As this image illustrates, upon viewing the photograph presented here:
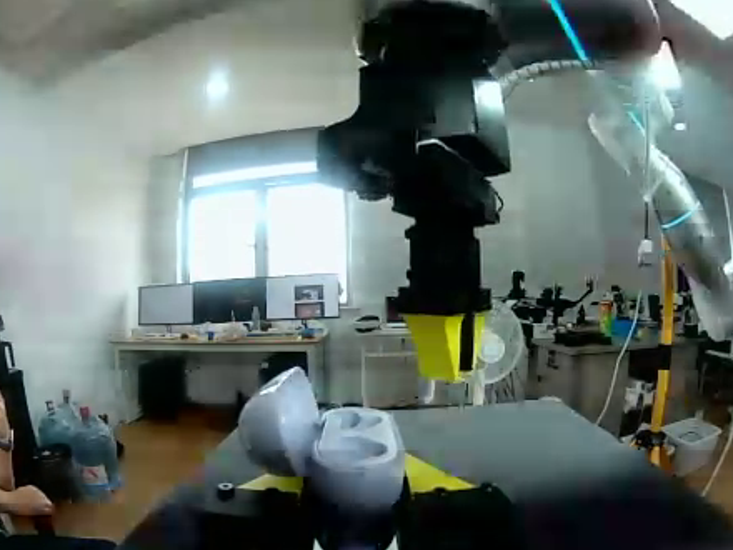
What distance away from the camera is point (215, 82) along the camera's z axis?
2138 mm

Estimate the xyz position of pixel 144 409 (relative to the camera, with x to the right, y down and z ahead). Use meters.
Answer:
(-1.950, 1.109, 2.449)

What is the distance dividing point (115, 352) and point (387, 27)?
9.878ft

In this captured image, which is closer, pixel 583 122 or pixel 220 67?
pixel 220 67

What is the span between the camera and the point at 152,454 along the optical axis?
1.770 m

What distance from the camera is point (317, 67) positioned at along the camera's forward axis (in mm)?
2182

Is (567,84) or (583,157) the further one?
(583,157)

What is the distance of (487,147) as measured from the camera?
0.517 ft

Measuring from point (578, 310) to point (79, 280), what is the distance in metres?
3.885

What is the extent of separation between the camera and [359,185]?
0.213 metres

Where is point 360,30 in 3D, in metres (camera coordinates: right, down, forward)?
(-0.002, -0.150, 0.176)

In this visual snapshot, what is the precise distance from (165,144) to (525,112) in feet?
10.767

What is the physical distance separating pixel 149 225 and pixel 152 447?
205.2 centimetres

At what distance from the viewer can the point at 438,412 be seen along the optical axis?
2.221 feet

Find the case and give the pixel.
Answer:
[355,447]

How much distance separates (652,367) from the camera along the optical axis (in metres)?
1.407

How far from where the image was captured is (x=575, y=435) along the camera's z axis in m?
0.476

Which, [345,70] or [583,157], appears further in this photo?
[583,157]
